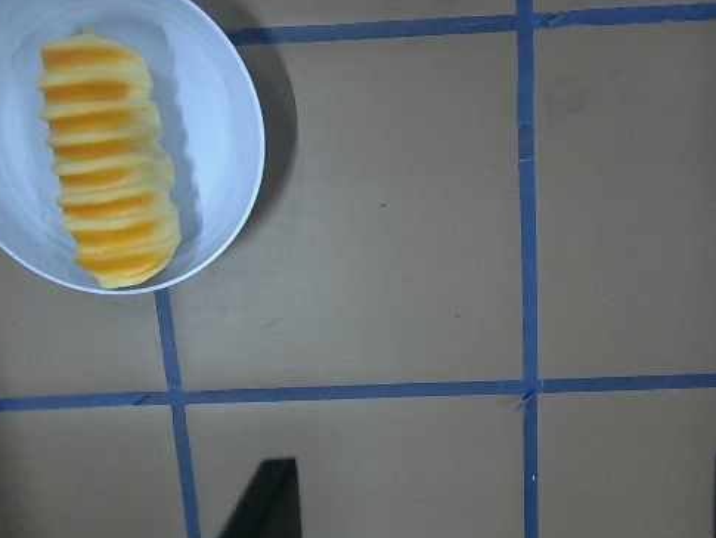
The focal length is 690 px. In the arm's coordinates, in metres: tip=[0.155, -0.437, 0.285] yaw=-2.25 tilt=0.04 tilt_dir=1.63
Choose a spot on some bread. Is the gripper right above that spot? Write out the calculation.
Bread: pixel (112, 163)
Where the gripper would land: (485, 249)
Error right in the image ~ -0.216 m
Error up in the image ~ 0.062 m
Image right, in the arm's axes = (cos(yaw), sin(yaw)) = (cos(-2.25), sin(-2.25)) = (-0.628, -0.778)
Image up, in the arm's axes = (-sin(yaw), cos(yaw)) = (0.778, -0.628)
Move = error right * image right + error up * image up = -0.216 * (-0.628, -0.778) + 0.062 * (0.778, -0.628) = (0.184, 0.129) m
New position = tip + move = (0.155, -0.437) + (0.184, 0.129) = (0.339, -0.308) m
Length of the move = sqrt(0.184**2 + 0.129**2) = 0.225 m
Lined up (within 0.02 m)? 0.225 >= 0.02, so no
